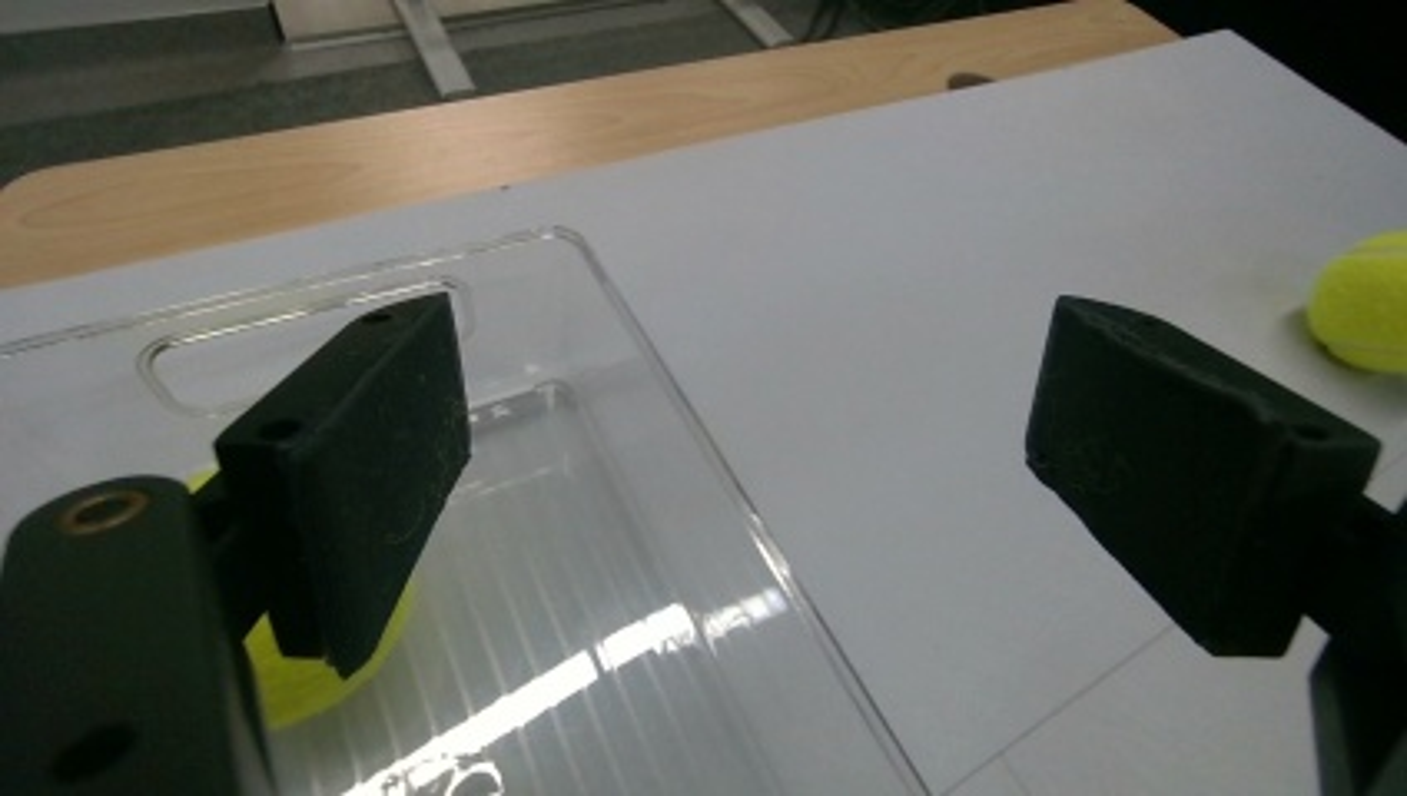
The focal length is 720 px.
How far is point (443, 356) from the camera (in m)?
0.095
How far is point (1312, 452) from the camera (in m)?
0.064
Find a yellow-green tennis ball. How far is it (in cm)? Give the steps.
Location: (1362, 290)
Edges: (1357, 247), (1357, 366)
Span in pixels = 366 - 247 = 119 px
Real span ≈ 5.6 cm
Depth = focal length * real span / span in pixels = 720 * 5.6 / 119 = 33.9 cm
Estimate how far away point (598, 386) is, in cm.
25.3
